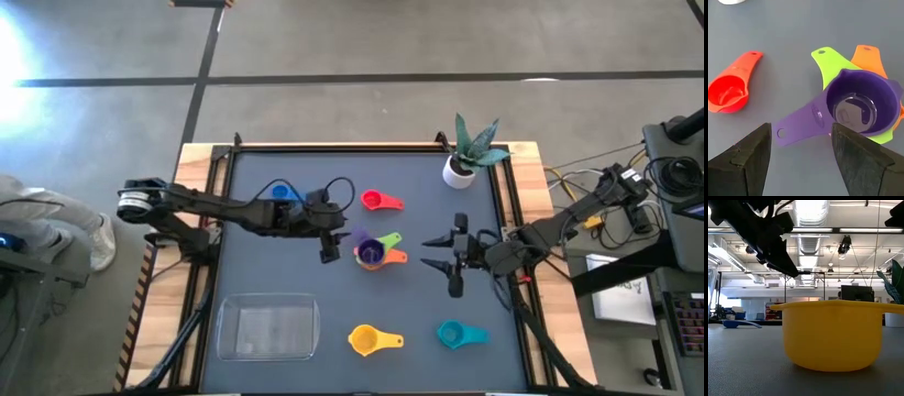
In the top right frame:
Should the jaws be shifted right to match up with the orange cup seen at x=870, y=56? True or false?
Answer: true
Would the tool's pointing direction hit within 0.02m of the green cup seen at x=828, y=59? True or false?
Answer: false
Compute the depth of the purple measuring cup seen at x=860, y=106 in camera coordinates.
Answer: 0.230m
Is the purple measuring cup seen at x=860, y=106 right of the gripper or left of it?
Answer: right
